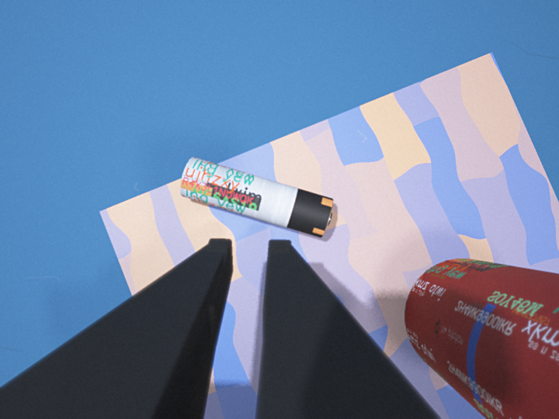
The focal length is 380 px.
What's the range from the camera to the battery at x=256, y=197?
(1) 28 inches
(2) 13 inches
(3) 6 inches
3
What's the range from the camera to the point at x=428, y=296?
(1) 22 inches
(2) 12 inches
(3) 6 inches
3
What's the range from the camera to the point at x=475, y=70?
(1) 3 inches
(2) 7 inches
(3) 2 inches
2
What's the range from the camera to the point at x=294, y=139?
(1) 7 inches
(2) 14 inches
1
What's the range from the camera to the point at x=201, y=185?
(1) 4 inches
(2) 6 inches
2
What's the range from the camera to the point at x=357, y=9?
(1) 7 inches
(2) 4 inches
1
